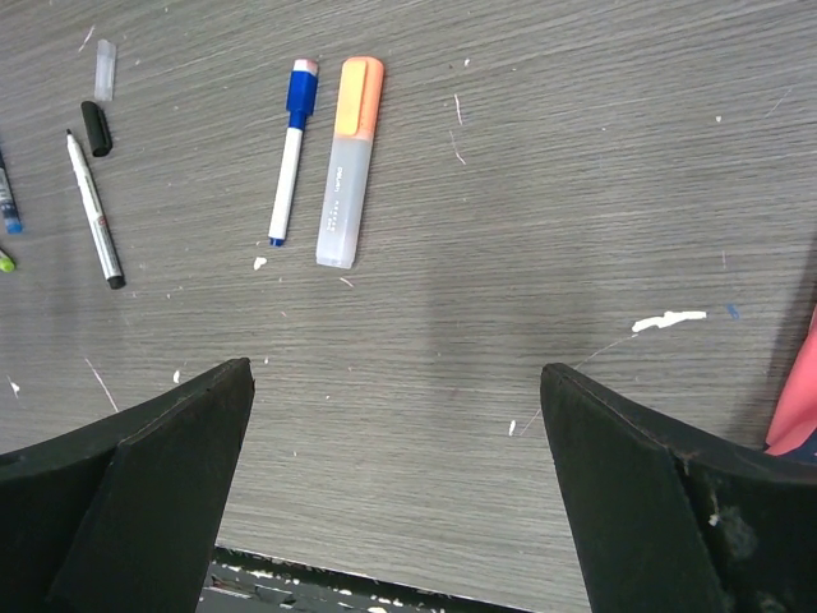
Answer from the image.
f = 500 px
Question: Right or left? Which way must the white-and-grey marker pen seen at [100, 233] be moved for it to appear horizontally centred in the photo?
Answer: Right

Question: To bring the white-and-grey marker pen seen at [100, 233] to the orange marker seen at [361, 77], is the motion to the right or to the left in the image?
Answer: Right

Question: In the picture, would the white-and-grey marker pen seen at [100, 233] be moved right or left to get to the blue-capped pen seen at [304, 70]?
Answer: Right

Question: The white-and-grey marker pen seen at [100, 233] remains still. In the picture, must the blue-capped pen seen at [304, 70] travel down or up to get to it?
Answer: Down

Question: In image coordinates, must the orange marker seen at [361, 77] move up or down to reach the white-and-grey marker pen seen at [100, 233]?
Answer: Down

